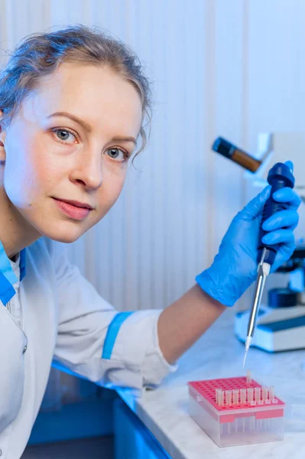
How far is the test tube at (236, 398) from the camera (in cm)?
93.0
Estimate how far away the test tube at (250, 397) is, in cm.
93.3
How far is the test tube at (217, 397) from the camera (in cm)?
93.0
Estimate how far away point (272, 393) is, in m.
0.936
